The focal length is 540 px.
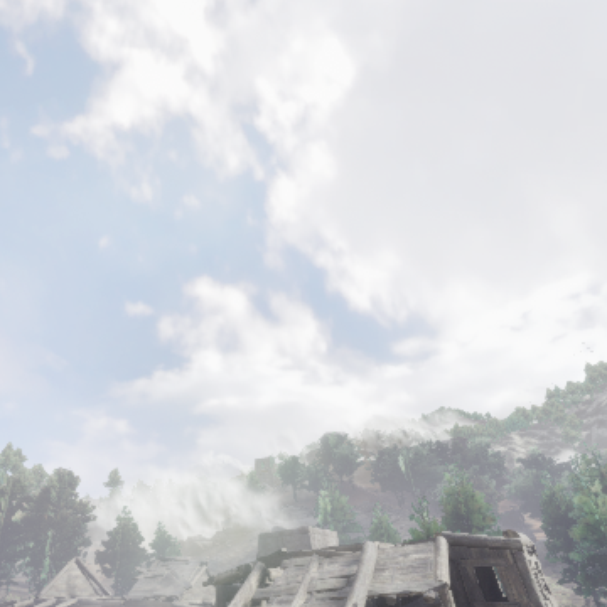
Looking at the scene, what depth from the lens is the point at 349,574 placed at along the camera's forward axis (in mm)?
19262

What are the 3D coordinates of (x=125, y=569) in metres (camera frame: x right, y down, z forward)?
(-24.87, 35.88, 72.12)

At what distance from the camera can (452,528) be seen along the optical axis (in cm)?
3994

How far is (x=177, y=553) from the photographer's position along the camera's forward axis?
73095mm

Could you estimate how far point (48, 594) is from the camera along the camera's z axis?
151 feet

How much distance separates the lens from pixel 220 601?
73.3 feet

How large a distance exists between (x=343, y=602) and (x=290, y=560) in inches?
160

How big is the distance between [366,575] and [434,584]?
2141mm

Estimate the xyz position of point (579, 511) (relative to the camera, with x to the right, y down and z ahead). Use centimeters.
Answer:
(1910, 1503, 4457)

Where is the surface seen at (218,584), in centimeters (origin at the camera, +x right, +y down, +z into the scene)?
(-383, 1152, 2267)

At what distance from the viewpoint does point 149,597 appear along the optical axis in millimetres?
41964

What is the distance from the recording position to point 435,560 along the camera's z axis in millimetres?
18836

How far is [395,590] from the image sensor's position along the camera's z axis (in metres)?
17.8

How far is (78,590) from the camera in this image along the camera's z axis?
49.6m

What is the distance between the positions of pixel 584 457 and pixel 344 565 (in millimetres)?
31845
